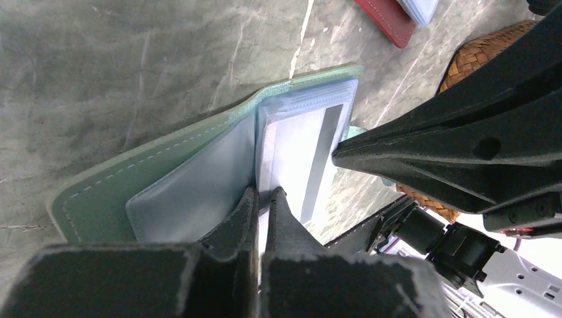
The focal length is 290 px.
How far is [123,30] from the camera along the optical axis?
0.257 feet

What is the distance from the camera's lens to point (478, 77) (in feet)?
0.359

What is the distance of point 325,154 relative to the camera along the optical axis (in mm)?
163

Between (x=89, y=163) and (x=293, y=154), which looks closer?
(x=89, y=163)

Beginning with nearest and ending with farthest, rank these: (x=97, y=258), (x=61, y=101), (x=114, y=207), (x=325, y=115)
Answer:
(x=97, y=258) < (x=61, y=101) < (x=114, y=207) < (x=325, y=115)

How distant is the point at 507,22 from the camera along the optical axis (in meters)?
0.334

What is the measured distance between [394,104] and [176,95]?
189 mm

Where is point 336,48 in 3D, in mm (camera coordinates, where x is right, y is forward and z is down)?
(29, 145, -57)

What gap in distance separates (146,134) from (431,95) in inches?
11.05

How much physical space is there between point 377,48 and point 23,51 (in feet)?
0.540

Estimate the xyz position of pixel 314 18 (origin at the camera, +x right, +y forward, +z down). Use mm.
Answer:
(15, 124, -62)

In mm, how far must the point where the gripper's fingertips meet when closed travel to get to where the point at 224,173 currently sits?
31

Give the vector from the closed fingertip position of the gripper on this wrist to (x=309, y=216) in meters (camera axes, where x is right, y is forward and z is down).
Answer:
(0.026, 0.047, 0.021)

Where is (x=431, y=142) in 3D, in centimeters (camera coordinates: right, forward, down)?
(6.3, 11.9, -0.8)

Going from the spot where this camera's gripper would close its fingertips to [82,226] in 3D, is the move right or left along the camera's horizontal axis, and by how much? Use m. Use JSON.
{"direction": "left", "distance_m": 0.061}

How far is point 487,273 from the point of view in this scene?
370mm

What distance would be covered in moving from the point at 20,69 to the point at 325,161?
5.30 inches

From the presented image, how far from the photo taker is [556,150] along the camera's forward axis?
8.2 centimetres

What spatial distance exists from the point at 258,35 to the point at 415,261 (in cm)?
10.0

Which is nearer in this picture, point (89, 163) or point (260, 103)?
point (89, 163)

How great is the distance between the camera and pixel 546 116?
87mm

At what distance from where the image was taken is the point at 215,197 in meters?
0.131

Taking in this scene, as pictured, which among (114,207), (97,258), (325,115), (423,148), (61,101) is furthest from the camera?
(325,115)

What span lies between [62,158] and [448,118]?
0.139 meters

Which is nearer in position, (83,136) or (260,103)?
(83,136)

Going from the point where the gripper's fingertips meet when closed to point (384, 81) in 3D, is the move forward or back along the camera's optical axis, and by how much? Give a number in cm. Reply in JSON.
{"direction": "forward", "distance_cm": 5.2}

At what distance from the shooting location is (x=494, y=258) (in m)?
0.378
